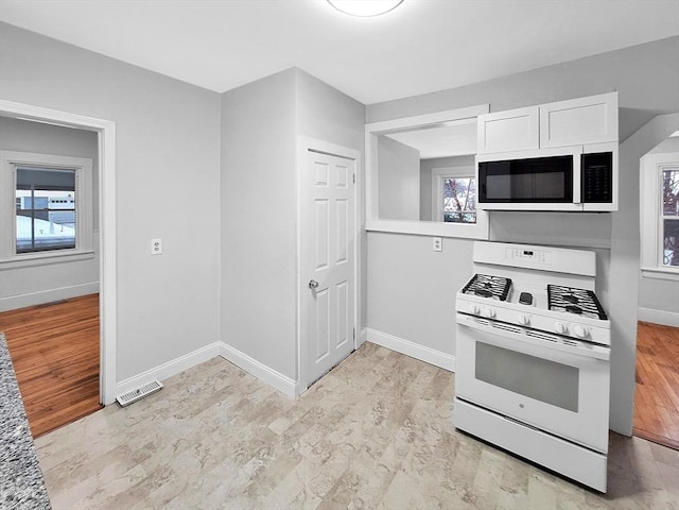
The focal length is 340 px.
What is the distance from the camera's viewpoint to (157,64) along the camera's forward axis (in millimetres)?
2418

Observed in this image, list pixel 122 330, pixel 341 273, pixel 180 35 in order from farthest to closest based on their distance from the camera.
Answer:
1. pixel 341 273
2. pixel 122 330
3. pixel 180 35

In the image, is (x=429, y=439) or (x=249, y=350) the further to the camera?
(x=249, y=350)

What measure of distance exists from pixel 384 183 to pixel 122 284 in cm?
281

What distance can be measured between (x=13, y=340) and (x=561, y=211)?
520 centimetres

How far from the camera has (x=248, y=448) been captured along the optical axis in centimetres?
204

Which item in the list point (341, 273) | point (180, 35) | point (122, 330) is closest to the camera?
point (180, 35)

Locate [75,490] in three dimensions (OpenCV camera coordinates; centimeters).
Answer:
(-135, 121, 173)

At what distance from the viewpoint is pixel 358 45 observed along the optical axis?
2.11m

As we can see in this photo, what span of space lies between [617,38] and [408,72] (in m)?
1.24

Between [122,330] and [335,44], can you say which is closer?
[335,44]

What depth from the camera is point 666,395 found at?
258 cm

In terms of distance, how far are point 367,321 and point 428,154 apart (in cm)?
388

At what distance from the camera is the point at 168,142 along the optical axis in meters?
2.69

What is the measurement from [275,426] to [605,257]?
2.44 m

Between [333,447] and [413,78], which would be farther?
[413,78]

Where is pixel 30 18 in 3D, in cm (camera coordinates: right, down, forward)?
(-171, -130, 186)

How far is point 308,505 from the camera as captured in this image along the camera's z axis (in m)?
1.67

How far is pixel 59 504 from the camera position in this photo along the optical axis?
1649 millimetres

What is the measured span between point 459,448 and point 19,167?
20.0ft

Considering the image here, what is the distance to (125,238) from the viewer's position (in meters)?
2.48

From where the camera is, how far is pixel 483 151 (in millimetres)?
2305

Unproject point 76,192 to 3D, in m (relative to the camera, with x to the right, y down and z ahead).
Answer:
(-3.98, -0.94, 5.10)
